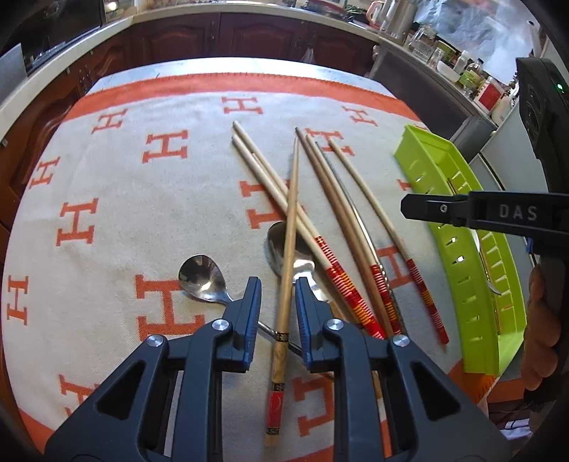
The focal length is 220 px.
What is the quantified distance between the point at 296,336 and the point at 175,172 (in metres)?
0.157

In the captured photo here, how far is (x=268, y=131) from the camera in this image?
0.217m

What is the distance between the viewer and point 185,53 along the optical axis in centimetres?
60.8

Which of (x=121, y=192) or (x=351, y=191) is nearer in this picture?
(x=121, y=192)

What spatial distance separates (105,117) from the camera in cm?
19.1

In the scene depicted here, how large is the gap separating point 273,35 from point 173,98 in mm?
742

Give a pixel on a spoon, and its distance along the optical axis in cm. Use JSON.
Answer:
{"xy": [276, 244], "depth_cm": 14.5}

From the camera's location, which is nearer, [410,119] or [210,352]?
[210,352]

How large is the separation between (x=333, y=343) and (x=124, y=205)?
171 millimetres

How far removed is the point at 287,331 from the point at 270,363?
0.080 ft

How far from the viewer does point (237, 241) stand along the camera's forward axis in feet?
0.487

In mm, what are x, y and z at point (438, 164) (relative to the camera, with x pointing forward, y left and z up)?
(267, -251, 92)

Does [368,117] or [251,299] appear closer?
[251,299]

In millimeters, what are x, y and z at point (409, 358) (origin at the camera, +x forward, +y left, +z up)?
(53, -44, -45)

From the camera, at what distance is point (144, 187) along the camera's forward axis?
0.508 ft

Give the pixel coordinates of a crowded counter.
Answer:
[445,53]

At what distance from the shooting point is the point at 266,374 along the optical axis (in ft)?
0.354

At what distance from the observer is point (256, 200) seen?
16.9 centimetres

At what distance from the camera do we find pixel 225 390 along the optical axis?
98 millimetres

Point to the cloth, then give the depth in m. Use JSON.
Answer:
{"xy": [125, 199], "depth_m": 0.145}
